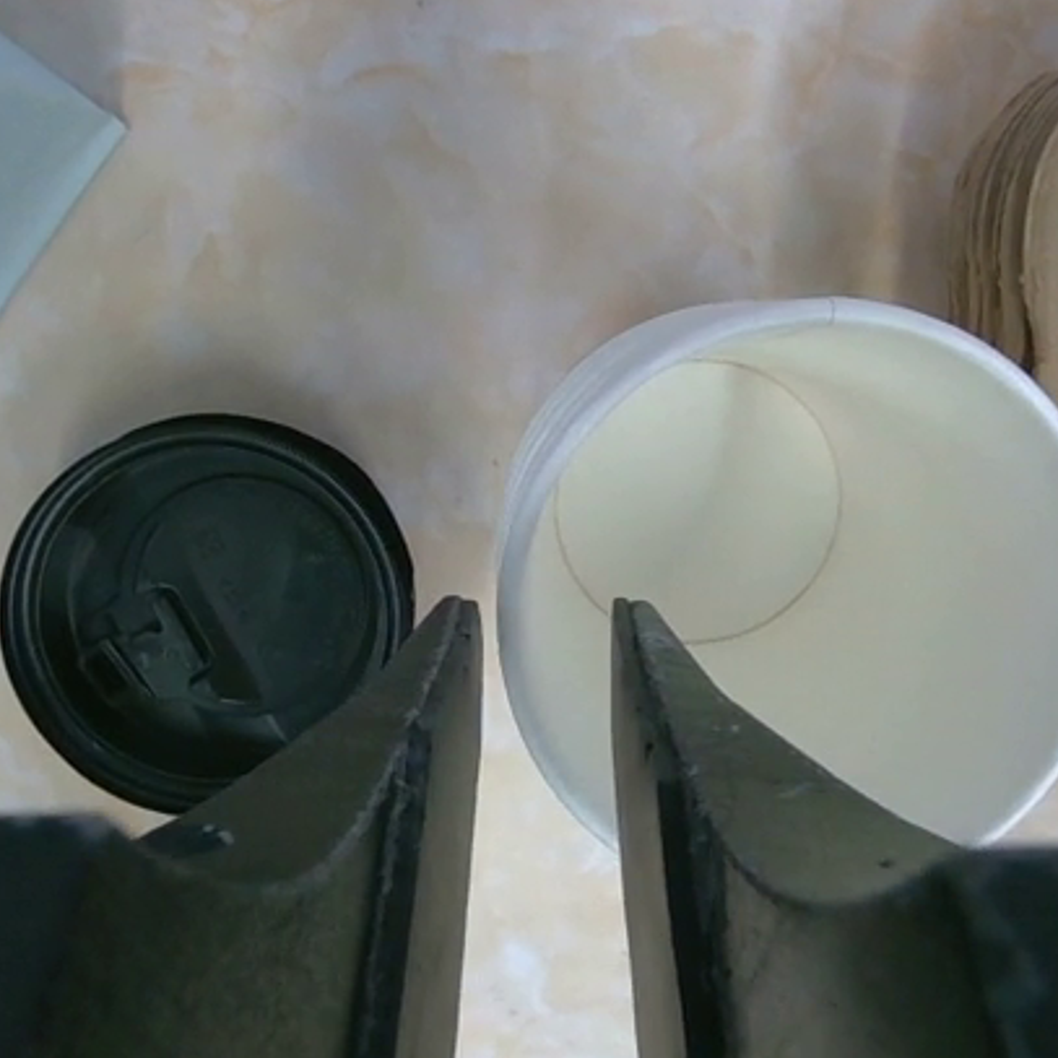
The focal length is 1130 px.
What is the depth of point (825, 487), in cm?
21.7
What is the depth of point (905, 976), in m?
0.042
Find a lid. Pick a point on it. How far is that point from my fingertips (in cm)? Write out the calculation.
Where the fingertips would meet: pixel (544, 630), depth ≈ 14.9 cm
Lid: pixel (204, 609), depth ≈ 27.0 cm
Ahead = object depth − fingertip depth = 27.0 − 14.9 = 12.1 cm
Right of the fingertips ≈ -8.2 cm
Down from the fingertips ≈ 1.1 cm
Distance = √(ahead² + right² + down²) = √(12.1² + (-8.2)² + 1.1²) = 14.7 cm
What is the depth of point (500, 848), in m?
0.317
